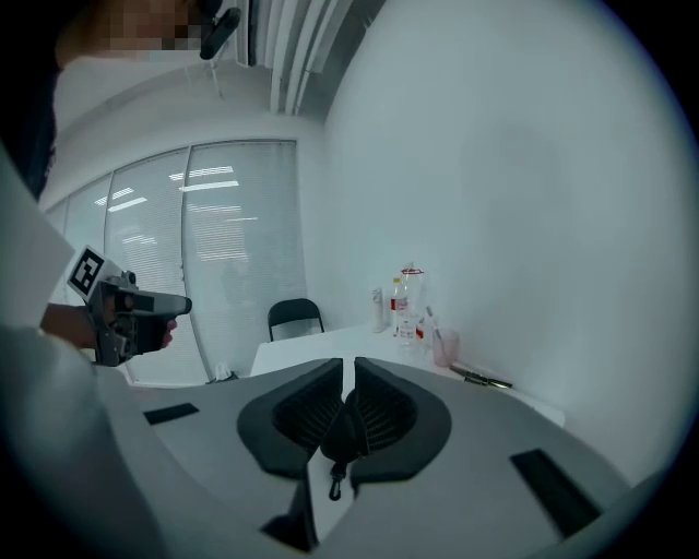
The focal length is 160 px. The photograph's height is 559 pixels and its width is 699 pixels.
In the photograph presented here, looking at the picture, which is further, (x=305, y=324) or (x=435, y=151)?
(x=305, y=324)

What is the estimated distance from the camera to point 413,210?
0.540 m

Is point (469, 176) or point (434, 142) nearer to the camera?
point (469, 176)

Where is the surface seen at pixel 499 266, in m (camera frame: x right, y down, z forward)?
(0.349, -0.022, 0.296)

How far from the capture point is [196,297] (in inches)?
46.78

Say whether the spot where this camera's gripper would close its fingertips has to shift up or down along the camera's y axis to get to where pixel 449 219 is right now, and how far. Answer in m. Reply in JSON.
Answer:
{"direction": "up", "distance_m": 0.215}

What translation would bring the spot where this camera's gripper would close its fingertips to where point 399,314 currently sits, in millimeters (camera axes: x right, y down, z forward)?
(174, 68, 395)

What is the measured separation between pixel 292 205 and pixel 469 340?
1.625 meters

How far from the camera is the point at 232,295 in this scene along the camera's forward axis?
4.296 ft

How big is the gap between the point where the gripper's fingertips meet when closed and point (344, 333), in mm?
675

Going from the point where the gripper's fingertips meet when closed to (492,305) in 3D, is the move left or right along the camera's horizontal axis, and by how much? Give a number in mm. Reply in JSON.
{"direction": "right", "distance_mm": 357}

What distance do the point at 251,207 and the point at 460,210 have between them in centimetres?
158.6

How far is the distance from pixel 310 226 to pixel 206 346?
1534 mm

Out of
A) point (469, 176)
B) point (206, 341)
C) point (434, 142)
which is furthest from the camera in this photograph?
point (206, 341)

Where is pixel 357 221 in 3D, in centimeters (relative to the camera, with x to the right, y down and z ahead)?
(6.7, -33.2, 95.3)

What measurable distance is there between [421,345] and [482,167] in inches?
21.03

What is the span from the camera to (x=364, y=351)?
0.580 m

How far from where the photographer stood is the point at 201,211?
117.1cm

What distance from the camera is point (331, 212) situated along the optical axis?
138.9 cm

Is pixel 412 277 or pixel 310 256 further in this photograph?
pixel 310 256

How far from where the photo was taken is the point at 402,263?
626 millimetres

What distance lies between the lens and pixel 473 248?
0.357 metres

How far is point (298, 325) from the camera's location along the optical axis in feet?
5.019

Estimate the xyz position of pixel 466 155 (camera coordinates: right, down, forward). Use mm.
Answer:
(316, -318, 316)

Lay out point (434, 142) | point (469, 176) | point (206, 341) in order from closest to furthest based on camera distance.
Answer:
point (469, 176) → point (434, 142) → point (206, 341)

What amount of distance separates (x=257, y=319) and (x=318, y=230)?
100.7cm

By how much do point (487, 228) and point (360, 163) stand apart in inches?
31.64
